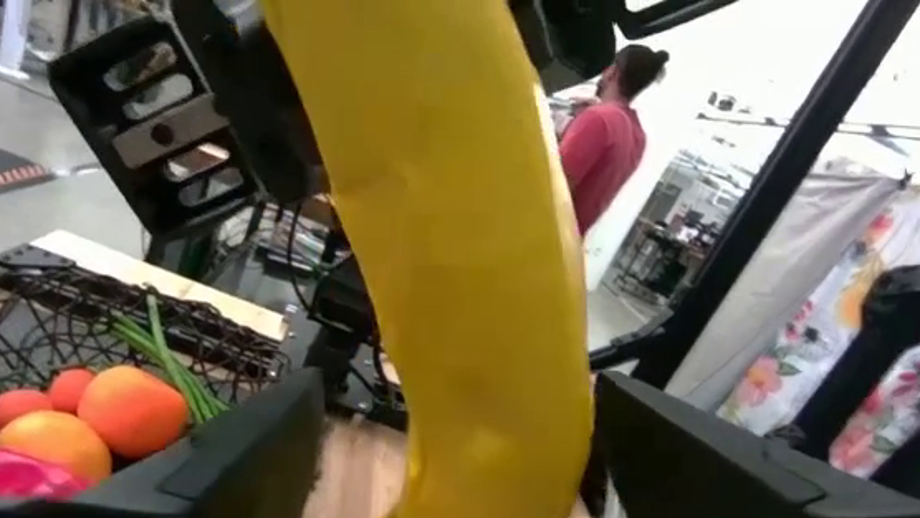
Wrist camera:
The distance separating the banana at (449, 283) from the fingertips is 4 centimetres.
